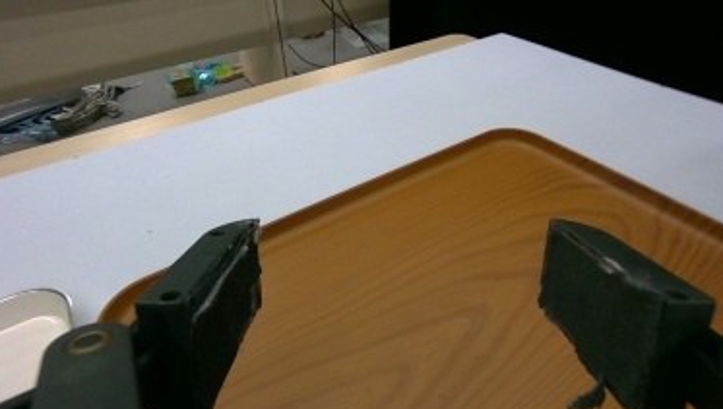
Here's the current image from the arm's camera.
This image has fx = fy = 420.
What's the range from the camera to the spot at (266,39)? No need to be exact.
Close to 168cm.
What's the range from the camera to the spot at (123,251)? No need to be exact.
Close to 32cm.
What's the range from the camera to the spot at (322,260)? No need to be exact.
Close to 29cm.
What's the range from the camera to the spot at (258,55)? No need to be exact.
Close to 195cm.
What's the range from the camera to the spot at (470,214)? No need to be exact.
Close to 32cm.
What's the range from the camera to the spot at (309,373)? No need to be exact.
Close to 23cm.
